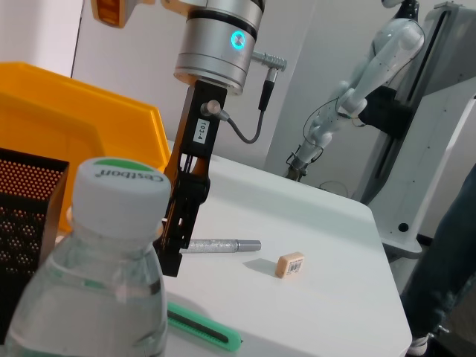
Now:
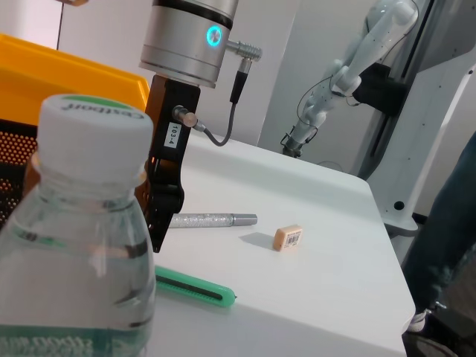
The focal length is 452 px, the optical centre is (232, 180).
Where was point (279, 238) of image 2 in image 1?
[281, 265]
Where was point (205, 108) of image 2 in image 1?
hidden
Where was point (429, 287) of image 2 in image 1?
[432, 312]
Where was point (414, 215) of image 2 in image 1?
[419, 237]
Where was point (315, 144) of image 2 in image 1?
[321, 164]
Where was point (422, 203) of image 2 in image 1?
[426, 225]
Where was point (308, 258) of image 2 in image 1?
[309, 285]
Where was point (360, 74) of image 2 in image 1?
[366, 97]
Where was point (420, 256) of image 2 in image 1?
[423, 280]
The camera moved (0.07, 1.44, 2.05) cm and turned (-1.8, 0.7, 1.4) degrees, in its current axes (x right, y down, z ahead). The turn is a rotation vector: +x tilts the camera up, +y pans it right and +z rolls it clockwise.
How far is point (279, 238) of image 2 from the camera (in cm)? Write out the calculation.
In image 1: (281, 265)
Lens distortion: small
With the camera's turn undone = (281, 265) rotated by (1.8, -0.7, -1.4) degrees = (277, 249)
Parallax in y = 249 - 238 = 11 px
Pixels from centre = 249 - 180 = 69 px
Depth = (focal length * move down - pixels from centre * move ahead) / parallax = (452 * 1.44 - 69 * 2.05) / 11 = (650.88 - 141.45) / 11 = 509.43 / 11 = 46.3 cm
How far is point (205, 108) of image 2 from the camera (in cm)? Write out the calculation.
In image 1: hidden, so can't triangulate
Estimated depth ~ 85.2 cm
